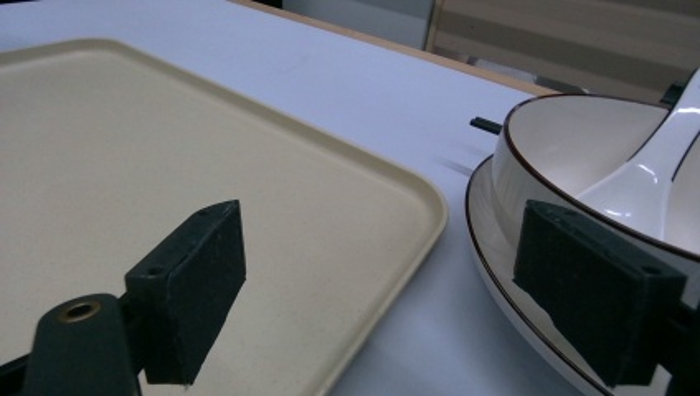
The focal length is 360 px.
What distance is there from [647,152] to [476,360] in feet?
0.399

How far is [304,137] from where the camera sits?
0.804 feet

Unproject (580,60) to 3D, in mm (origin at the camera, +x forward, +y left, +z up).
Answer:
(1102, -715, 426)

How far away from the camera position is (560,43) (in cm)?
111.2

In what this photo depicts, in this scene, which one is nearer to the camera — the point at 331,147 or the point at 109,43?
the point at 331,147

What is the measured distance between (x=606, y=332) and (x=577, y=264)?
0.013m

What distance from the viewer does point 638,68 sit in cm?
103.0

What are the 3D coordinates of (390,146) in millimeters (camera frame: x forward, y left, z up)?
(257, -29, 37)

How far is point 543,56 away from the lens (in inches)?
45.61

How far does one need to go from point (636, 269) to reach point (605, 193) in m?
0.121

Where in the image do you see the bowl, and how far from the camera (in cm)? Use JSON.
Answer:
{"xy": [577, 141], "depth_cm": 17.3}

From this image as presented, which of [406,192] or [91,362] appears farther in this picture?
[406,192]

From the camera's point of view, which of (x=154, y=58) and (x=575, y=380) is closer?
(x=575, y=380)

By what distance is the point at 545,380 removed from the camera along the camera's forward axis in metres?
0.135

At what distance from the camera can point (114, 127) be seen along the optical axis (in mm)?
242

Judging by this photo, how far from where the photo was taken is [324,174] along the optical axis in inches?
8.68

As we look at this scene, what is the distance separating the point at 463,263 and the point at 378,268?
44 millimetres

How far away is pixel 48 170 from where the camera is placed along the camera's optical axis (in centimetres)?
20.3
